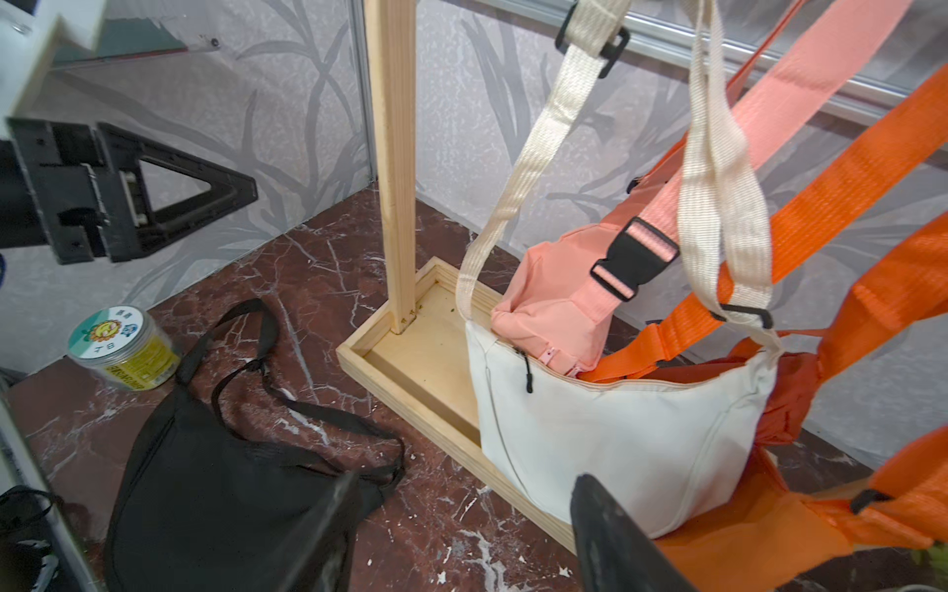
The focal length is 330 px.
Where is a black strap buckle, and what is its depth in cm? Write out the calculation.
Position in the image: (630, 262)
Edges: (608, 291), (660, 230)
Size in the image = sqrt((660 - 608)^2 + (291 - 230)^2) = 80 px
Actual size: about 6.2 cm
Depth = focal length * actual size / size in the image = 330 * 6.2 / 80 = 25.6 cm
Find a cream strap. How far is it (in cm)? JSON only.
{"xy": [574, 79], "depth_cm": 21.9}
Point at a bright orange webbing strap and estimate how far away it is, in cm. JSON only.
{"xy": [798, 235], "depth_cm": 21.2}
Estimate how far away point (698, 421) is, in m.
0.316
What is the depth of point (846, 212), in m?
0.191
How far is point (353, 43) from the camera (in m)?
0.669
